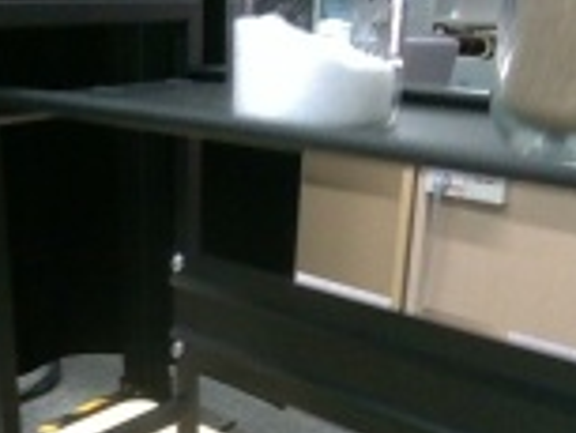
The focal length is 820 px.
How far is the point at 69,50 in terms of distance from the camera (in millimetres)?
1446

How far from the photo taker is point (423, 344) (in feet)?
1.074

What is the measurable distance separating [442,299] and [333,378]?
144.5cm

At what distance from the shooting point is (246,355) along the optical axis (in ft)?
1.243

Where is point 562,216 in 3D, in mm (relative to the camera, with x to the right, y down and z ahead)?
(510, 5, 1598)

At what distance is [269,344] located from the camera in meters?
0.368

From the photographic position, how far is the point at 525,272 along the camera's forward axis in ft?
5.431

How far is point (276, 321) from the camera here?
0.362 metres

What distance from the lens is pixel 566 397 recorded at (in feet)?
0.962

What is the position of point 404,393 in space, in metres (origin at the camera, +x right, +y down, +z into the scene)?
(0.046, 0.072, 0.331)

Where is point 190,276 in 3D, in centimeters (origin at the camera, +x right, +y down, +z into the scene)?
(-4.8, 3.0, 39.3)

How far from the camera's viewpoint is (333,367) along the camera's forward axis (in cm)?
35.0

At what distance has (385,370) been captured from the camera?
1.096ft
